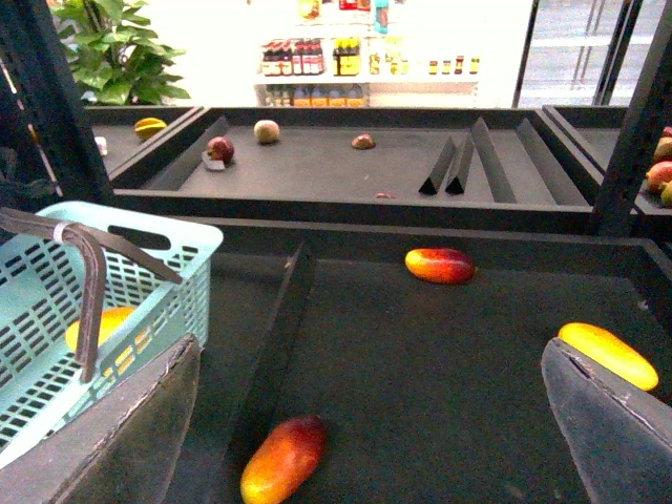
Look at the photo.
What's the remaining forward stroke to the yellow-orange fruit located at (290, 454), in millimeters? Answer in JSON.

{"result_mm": 208}

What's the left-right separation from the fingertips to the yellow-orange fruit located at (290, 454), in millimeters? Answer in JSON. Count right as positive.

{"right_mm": -59}

